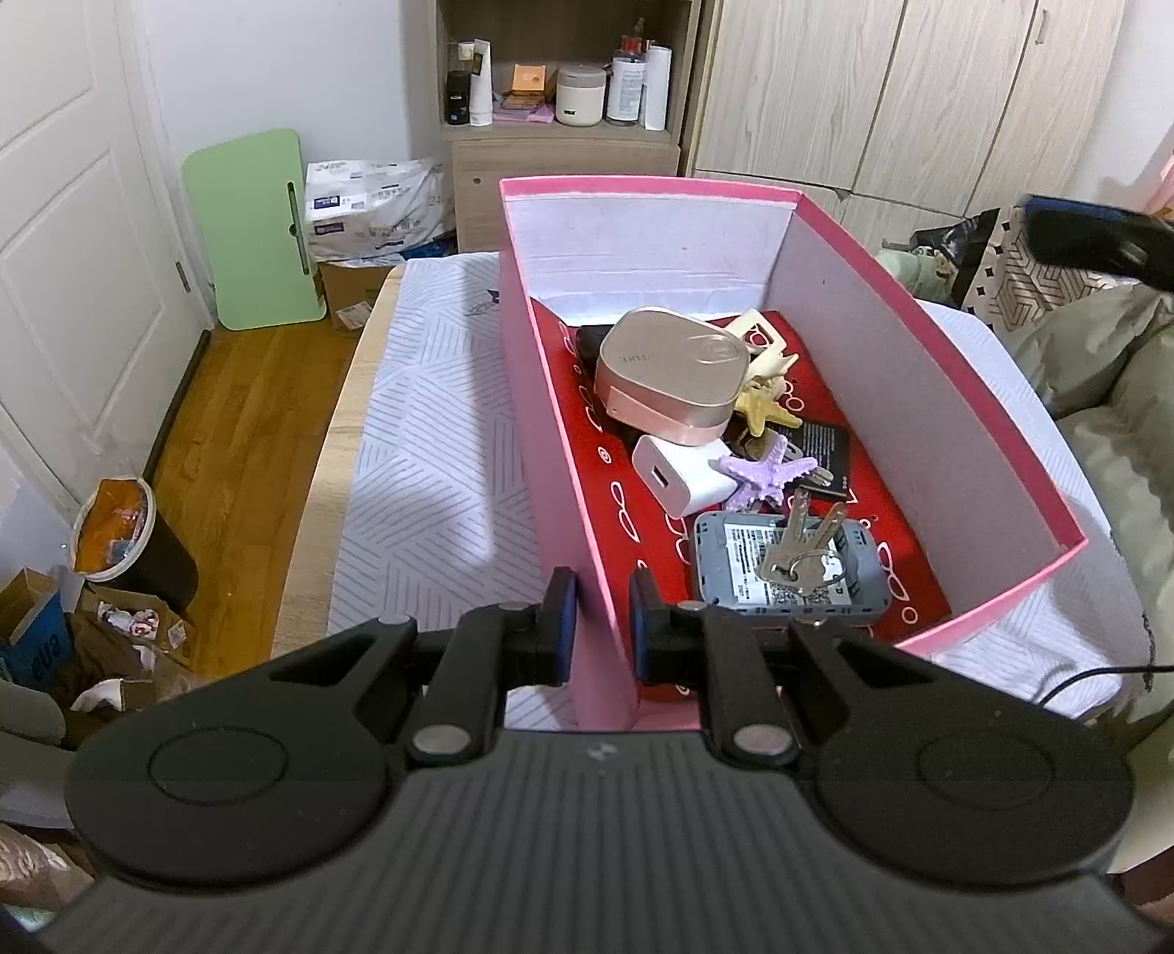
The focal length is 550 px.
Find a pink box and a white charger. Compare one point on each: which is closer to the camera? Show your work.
Pink box: pixel (596, 246), depth: about 33.3 cm
White charger: pixel (687, 481), depth: about 24.9 cm
Depths: 24.9 < 33.3
Answer: white charger
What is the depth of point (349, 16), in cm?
86.1
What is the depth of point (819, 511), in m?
0.27
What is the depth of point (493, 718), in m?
0.07
